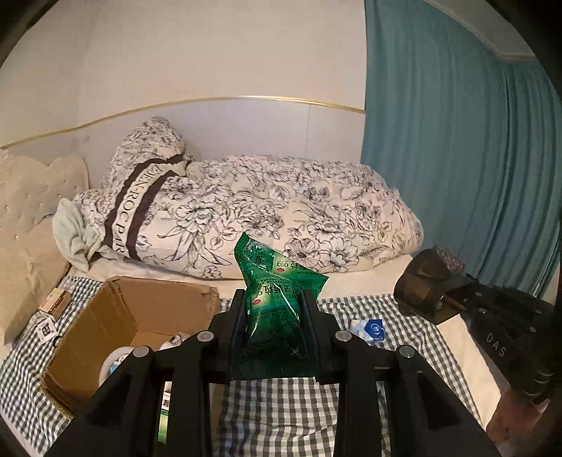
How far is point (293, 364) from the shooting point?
103 mm

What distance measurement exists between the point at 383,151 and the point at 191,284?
4.370ft

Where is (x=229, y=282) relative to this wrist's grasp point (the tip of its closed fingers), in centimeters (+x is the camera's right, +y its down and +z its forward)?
(-11.5, 7.6, 44.3)

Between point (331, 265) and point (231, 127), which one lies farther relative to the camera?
point (231, 127)

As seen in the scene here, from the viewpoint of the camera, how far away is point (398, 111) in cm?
101.3

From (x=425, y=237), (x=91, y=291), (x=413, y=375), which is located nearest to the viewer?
(x=413, y=375)

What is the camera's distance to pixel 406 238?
0.652 m

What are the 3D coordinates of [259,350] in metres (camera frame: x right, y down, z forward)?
(-0.007, 0.057, 0.103)

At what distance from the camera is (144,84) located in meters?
0.935

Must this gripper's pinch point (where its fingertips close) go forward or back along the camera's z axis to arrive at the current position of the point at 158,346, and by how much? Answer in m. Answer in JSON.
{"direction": "forward", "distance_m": 0.230}

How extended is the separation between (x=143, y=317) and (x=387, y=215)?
2.531 ft

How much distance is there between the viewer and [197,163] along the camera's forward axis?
0.880m

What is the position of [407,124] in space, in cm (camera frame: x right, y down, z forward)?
(87.3, -75.5, 104.6)

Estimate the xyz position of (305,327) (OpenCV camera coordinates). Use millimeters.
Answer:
(16, 42, 100)

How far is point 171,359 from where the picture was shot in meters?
0.068

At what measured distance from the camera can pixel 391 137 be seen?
1.104 meters

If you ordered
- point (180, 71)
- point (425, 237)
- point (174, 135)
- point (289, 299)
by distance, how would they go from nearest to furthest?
point (289, 299), point (174, 135), point (180, 71), point (425, 237)

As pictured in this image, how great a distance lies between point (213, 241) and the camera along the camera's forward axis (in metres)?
0.539

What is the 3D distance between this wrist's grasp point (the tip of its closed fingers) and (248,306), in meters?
0.024

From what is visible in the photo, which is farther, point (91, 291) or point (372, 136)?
point (372, 136)

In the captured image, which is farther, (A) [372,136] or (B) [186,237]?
(A) [372,136]

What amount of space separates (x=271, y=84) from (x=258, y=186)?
74.3 centimetres

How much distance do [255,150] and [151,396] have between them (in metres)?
1.244

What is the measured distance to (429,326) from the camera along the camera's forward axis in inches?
15.22

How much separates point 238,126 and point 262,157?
1.549 feet

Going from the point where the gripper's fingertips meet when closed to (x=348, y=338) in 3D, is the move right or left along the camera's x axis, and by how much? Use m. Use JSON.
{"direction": "right", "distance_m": 0.031}

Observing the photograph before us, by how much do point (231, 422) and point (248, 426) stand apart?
28 millimetres
